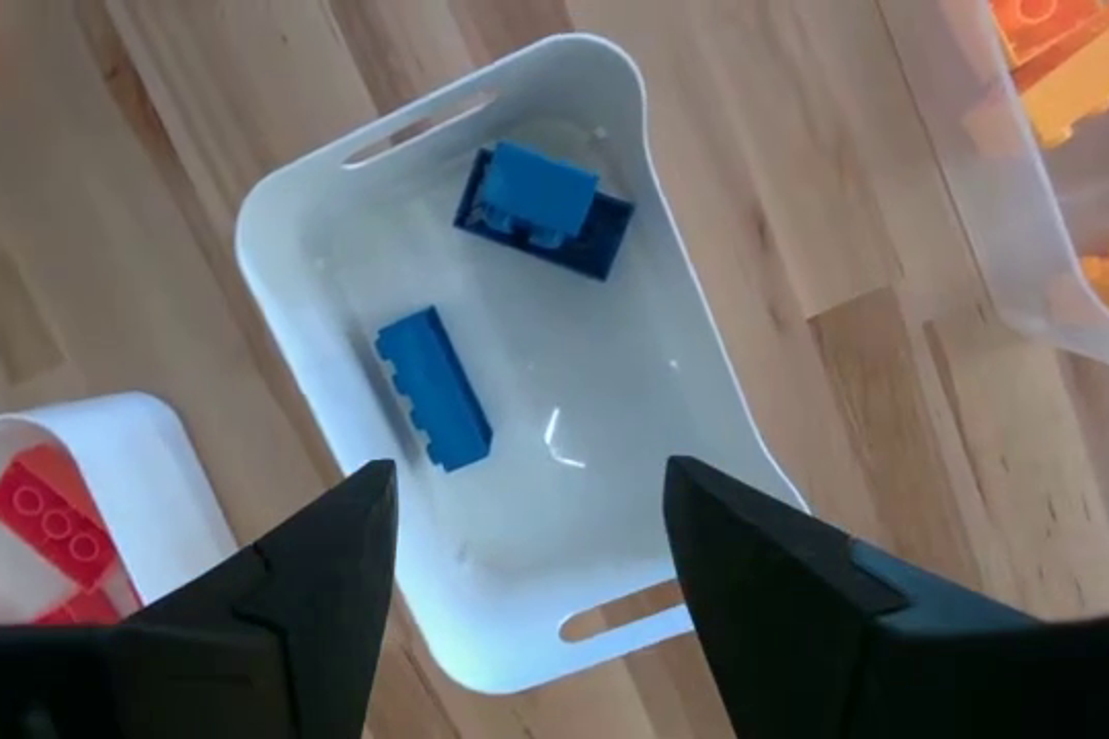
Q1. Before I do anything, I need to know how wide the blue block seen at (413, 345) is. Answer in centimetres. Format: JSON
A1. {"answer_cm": 2.3}

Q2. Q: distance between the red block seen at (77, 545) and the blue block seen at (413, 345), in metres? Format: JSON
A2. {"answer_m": 0.182}

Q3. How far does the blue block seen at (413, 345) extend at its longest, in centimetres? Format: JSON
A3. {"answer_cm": 6.3}

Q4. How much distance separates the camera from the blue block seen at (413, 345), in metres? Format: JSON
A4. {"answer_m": 0.262}

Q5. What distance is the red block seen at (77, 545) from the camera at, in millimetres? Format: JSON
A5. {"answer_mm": 298}

